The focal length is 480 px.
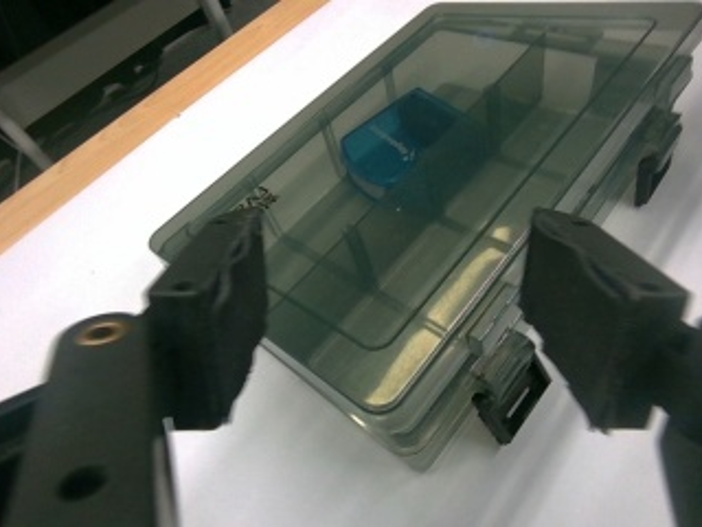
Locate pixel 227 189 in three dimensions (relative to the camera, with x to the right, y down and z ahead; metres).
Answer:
(-0.053, -0.032, 0.206)

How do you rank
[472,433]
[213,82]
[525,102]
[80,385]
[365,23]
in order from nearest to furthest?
[80,385]
[472,433]
[525,102]
[365,23]
[213,82]

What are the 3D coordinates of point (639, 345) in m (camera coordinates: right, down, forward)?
(0.046, 0.013, 0.074)

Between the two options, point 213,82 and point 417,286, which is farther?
point 213,82

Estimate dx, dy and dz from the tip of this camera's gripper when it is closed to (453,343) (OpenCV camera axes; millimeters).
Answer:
(14, 19, 12)

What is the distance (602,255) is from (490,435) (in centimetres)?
9.6

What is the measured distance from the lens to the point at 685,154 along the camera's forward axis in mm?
212

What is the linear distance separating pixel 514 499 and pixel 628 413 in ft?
0.27

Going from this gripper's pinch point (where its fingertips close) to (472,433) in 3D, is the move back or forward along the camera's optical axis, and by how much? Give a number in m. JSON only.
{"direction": "forward", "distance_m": 0.050}

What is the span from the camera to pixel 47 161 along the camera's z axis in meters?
1.44

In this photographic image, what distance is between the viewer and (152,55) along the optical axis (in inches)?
79.48

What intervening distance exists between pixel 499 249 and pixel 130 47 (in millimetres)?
1725

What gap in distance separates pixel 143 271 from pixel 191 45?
2.12 meters

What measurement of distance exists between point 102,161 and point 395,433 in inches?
13.71

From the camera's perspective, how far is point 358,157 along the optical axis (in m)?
0.23

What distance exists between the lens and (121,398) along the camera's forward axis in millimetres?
62

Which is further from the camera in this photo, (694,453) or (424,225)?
(424,225)

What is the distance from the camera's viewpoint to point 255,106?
0.33 metres

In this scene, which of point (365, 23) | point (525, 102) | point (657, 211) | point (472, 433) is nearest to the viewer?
point (472, 433)

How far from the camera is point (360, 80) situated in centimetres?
24.1

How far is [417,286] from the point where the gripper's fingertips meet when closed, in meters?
0.09

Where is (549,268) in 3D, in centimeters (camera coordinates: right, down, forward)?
(4.0, 0.1, 9.4)

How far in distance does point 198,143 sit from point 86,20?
1.50 metres

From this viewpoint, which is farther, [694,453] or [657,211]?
[657,211]

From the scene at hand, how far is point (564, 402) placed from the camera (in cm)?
16.0

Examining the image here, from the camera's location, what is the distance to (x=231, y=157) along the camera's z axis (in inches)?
11.85

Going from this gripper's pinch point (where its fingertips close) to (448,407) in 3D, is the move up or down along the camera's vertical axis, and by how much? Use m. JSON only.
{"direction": "down", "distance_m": 0.038}
